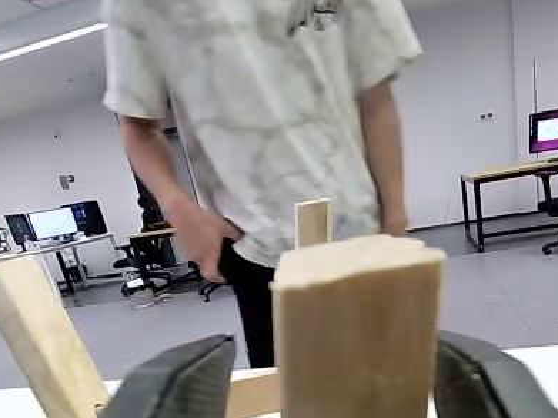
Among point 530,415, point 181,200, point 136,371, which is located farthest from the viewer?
point 181,200

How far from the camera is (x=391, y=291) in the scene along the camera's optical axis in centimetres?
7.4

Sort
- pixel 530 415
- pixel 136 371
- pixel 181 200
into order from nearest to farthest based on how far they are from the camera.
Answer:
pixel 530 415, pixel 136 371, pixel 181 200

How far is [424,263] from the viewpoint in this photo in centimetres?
7.4

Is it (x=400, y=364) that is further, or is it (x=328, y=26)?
(x=328, y=26)

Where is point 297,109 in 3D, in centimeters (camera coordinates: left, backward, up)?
(-3.6, -81.3, 17.2)

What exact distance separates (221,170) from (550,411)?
0.796 m

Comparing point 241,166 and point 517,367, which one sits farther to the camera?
point 241,166

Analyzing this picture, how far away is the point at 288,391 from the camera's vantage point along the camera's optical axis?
0.252 feet

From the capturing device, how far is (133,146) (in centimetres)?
86.0

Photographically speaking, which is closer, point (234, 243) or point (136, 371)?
point (136, 371)

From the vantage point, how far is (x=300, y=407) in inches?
3.01

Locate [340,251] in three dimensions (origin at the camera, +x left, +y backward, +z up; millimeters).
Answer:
(-13, -93, -9)

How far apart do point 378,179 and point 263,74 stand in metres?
0.282

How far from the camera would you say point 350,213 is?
0.833 meters

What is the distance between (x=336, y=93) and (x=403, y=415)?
0.793 meters

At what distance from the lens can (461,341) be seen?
82 millimetres

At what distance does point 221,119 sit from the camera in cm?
82.0

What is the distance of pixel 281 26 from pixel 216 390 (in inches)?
31.21

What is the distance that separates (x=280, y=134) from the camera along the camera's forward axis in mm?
808

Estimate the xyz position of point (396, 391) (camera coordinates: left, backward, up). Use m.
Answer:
(-0.022, -0.075, -0.034)

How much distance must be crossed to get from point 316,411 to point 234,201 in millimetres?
767
